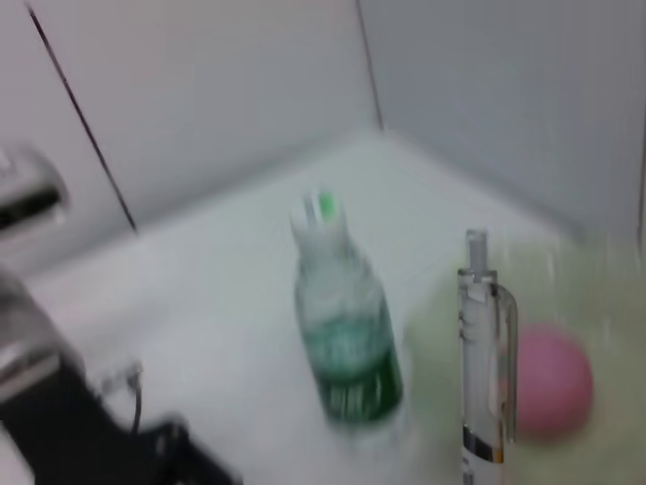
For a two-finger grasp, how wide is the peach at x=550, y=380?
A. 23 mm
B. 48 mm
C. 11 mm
B
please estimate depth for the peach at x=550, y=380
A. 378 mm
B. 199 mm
A
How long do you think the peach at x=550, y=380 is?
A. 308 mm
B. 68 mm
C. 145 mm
B
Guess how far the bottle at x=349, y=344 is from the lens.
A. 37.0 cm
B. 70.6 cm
A
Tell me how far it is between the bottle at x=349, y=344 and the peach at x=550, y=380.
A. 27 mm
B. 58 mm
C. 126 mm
C
